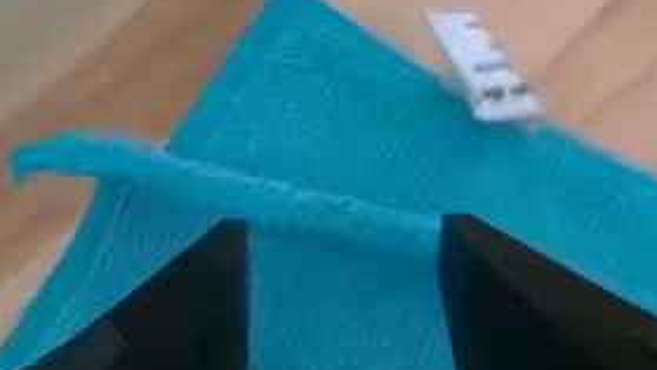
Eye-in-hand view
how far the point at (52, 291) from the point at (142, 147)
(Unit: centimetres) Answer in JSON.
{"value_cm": 3}
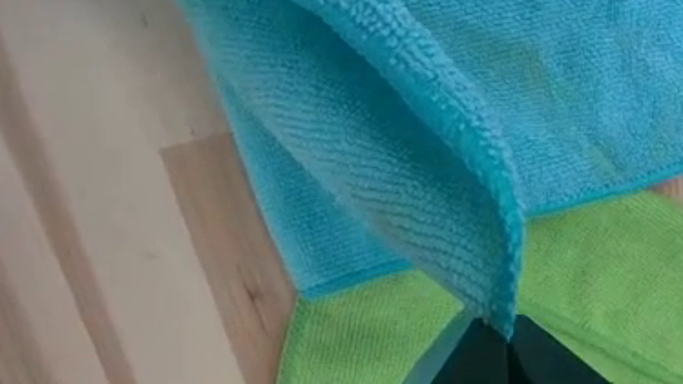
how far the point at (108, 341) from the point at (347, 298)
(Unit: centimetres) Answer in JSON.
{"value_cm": 9}
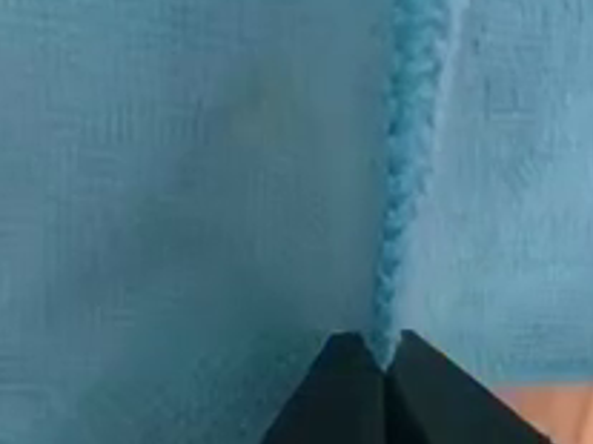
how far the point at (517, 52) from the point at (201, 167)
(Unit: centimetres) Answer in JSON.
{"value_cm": 6}
